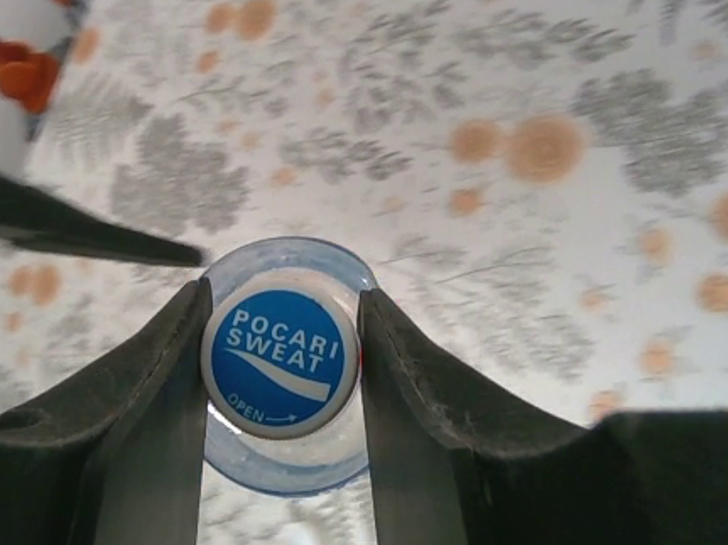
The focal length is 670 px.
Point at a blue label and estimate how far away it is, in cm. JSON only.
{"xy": [279, 348], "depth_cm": 12.5}
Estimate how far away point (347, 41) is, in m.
0.476
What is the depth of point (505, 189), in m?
0.386
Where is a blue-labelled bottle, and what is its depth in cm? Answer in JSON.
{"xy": [286, 436], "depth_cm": 12.3}
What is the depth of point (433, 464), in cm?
7.0
